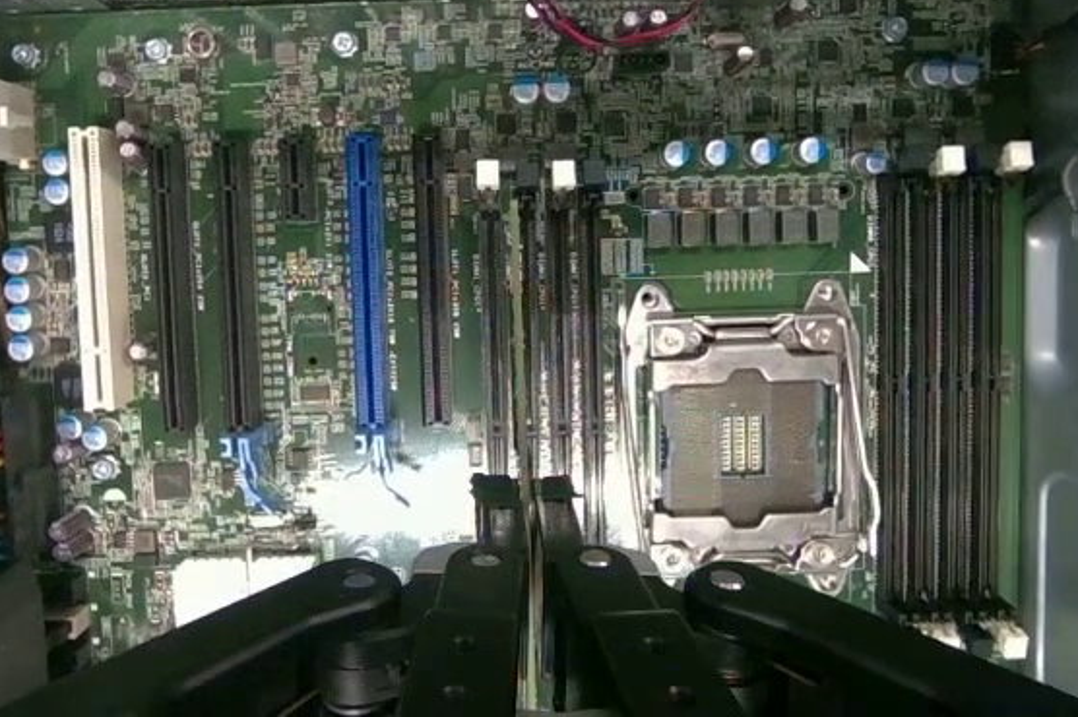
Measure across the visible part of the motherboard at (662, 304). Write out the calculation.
Real span ≈ 31.4 cm
Edges: (16, 323), (1018, 295)
Apparent span = √((1018 - 16)² + (323 - 295)²) = 1002 px
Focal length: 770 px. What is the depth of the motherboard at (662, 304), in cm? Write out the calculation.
Depth = focal length · real span / apparent span = 770 · 31.4 / 1002 = 24.1 cm
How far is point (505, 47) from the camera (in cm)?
23.8
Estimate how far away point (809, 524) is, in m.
0.241
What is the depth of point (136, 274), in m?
0.241
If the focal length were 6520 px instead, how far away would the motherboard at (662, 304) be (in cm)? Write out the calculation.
Depth = focal length · real span / apparent span = 6520 · 31.4 / 1002 = 204.3 cm
